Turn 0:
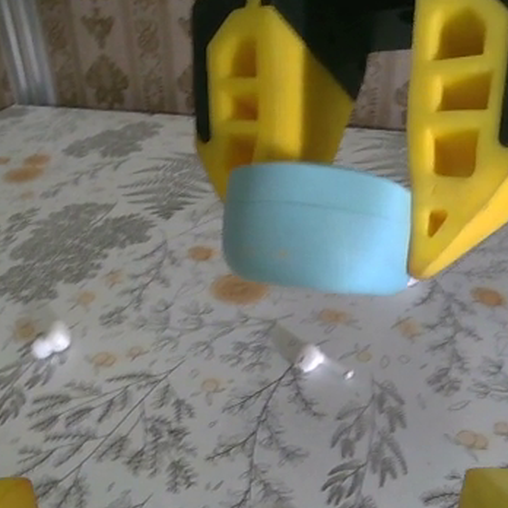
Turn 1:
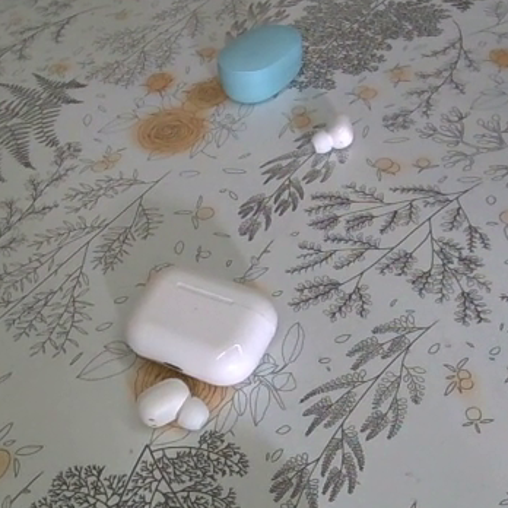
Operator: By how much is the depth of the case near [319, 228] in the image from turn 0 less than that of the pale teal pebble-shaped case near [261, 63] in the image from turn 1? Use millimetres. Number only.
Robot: 220
